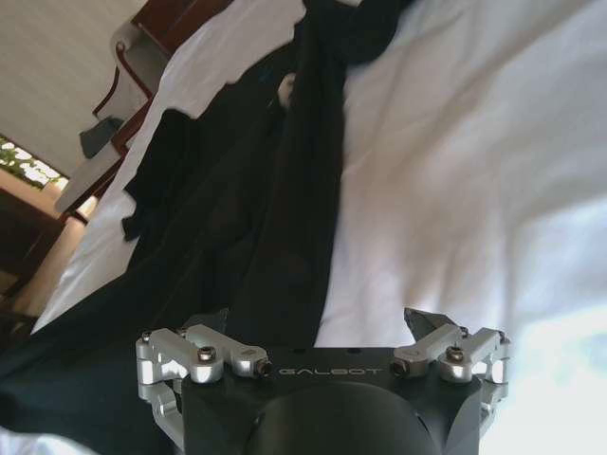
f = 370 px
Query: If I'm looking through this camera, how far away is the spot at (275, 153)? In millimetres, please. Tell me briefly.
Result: The scene depth at the spot at (275, 153) is 410 millimetres.
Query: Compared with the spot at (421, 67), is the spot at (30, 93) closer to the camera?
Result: no
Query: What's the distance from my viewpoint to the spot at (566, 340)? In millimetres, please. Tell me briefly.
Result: The spot at (566, 340) sits 174 millimetres from the camera.
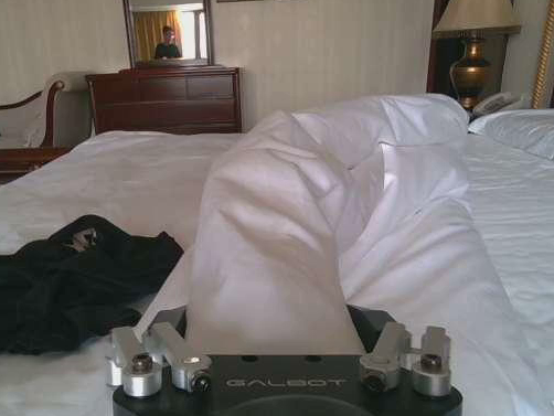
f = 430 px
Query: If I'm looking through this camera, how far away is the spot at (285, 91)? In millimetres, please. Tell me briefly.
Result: The scene depth at the spot at (285, 91) is 3665 millimetres.
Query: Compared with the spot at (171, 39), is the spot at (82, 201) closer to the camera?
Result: yes
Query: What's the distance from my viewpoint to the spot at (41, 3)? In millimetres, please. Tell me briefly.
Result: The spot at (41, 3) sits 3371 millimetres from the camera.
